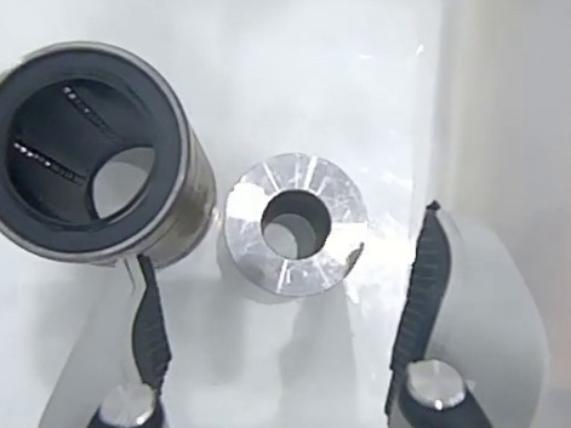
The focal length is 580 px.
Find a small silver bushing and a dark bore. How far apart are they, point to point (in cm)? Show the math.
Small silver bushing: pixel (292, 228), depth ~ 16.1 cm
Dark bore: pixel (86, 158), depth ~ 17.0 cm
Offset across the image ~ 6.5 cm
Depth offset = 17.0 - 16.1 = 0.9 cm
Straight-line distance = sqrt(offset across the image**2 + depth offset**2) = sqrt(6.5**2 + 0.9**2) = 6.6 cm
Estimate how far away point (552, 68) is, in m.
0.138
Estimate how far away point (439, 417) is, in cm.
8.5
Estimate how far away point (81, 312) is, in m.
0.199
